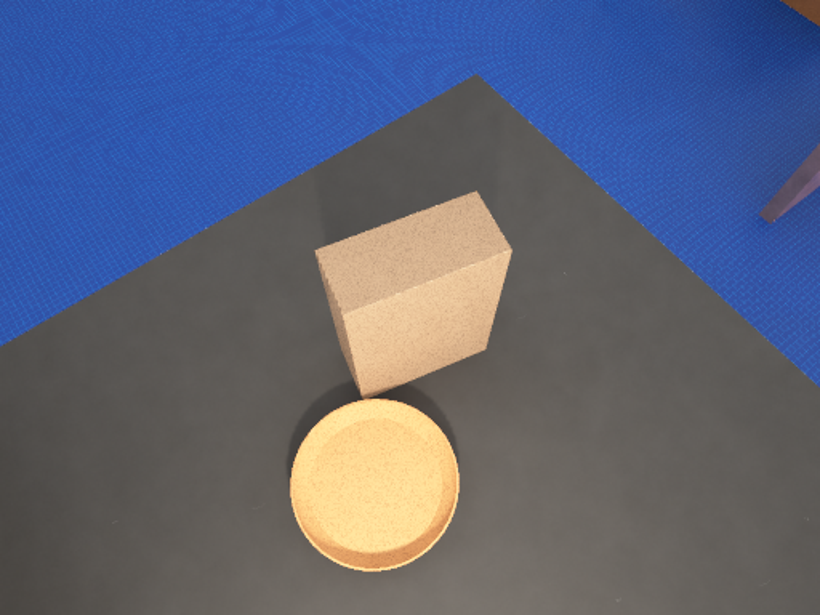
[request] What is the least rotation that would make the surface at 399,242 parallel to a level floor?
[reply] 0°.
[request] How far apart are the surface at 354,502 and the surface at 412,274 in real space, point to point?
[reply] 11 inches.
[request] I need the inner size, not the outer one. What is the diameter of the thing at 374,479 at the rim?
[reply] 7 inches.
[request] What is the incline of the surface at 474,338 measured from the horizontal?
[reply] 90°.
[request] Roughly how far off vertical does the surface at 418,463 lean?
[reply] 90°.
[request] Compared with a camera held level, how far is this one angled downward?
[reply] 64°.
